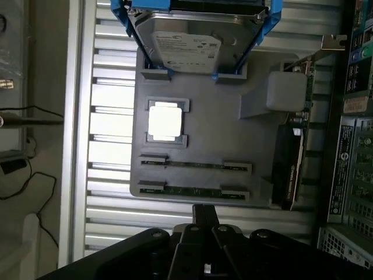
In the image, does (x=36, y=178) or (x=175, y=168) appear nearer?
(x=175, y=168)

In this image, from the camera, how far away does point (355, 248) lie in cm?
25.1

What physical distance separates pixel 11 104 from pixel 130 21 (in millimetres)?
1145

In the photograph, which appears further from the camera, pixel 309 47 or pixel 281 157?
pixel 309 47

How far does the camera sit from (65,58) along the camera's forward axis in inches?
44.36

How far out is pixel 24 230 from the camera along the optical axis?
1213 millimetres

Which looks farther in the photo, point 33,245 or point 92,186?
point 33,245

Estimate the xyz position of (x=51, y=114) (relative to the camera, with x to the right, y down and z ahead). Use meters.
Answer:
(-0.680, -0.141, 1.147)

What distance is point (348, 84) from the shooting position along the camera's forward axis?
284mm

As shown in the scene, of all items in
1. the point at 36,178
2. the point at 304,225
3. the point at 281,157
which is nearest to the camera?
the point at 281,157

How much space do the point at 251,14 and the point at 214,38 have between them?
0.134 feet

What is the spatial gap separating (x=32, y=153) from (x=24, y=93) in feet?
1.03

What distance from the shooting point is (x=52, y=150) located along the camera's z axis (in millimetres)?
1193

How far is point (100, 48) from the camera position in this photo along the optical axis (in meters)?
0.32

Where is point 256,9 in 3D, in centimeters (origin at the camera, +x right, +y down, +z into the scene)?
(4.9, -9.2, 15.6)

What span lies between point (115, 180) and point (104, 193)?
0.03 meters

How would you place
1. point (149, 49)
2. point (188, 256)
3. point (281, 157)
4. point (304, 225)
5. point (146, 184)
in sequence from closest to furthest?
point (188, 256), point (149, 49), point (281, 157), point (146, 184), point (304, 225)

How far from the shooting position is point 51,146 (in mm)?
1192

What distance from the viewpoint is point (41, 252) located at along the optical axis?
4.062 ft

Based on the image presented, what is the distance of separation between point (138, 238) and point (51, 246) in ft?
4.72

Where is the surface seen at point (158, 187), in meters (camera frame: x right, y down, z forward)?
(-0.035, 0.058, 0.293)

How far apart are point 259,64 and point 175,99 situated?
121mm

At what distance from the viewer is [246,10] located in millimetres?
157
